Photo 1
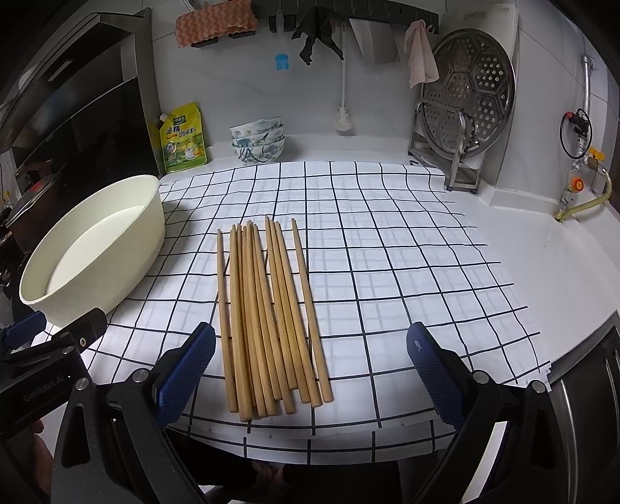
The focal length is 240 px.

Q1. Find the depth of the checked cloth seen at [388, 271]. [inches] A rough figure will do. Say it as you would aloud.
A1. Ten inches.

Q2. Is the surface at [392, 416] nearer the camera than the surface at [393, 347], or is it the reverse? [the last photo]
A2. The surface at [392, 416].

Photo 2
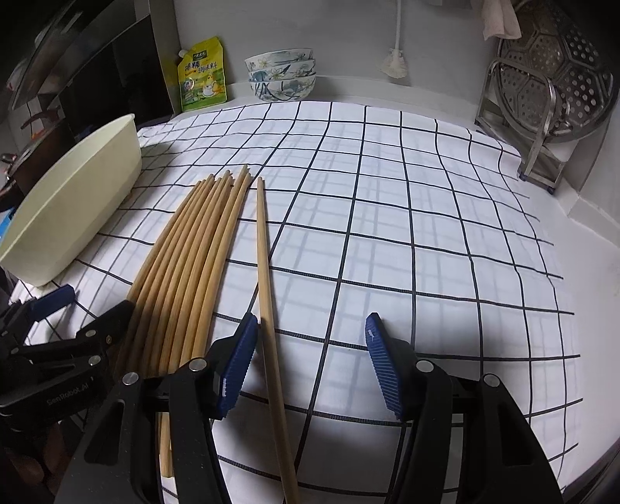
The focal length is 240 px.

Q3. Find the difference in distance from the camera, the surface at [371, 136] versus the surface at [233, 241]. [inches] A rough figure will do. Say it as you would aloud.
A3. Four inches.

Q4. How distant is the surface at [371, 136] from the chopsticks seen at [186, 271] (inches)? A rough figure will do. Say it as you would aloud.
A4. Ten inches.

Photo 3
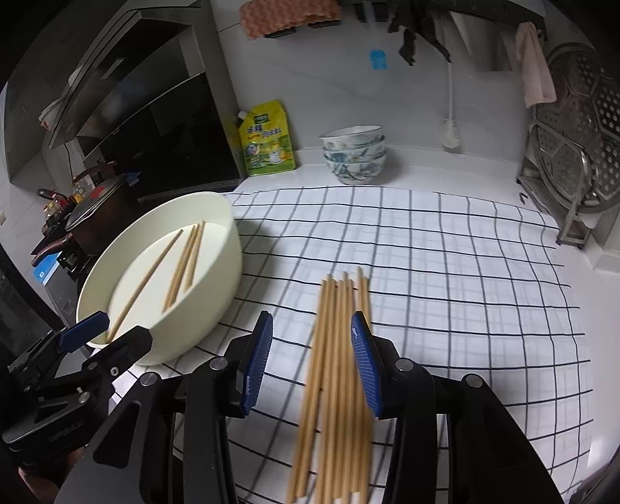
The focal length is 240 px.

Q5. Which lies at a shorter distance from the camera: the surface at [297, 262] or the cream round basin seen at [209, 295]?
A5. The cream round basin seen at [209, 295].

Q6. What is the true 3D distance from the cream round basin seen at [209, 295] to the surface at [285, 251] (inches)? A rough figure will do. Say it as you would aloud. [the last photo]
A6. Five inches.

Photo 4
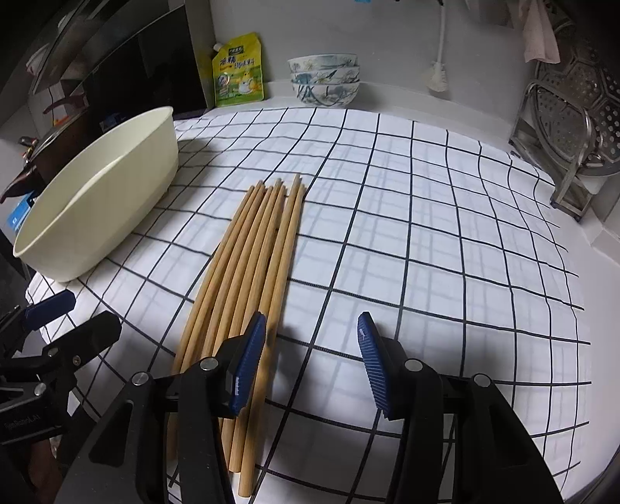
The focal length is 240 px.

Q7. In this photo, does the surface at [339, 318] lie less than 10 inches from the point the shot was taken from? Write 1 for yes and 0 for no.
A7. 1

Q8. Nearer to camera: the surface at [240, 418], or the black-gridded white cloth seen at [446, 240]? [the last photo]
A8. The surface at [240, 418].

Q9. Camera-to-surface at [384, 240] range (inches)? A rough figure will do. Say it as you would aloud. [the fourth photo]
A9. Seven inches.

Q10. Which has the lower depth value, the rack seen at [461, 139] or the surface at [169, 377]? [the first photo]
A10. The surface at [169, 377].

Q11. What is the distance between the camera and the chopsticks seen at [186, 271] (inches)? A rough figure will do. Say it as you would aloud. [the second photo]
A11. Six inches.

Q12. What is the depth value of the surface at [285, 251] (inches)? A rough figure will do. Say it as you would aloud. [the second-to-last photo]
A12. Thirteen inches.

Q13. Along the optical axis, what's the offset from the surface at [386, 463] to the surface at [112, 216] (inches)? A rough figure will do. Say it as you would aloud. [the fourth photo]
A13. Three inches.

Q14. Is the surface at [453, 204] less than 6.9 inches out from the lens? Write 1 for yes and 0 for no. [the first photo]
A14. 0

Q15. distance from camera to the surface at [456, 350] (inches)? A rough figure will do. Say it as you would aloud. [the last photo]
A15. Five inches.

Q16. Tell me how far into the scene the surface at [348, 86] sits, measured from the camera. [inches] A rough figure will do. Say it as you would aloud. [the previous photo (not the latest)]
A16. Fifteen inches.

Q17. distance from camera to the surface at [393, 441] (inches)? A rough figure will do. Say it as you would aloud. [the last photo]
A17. Four inches.

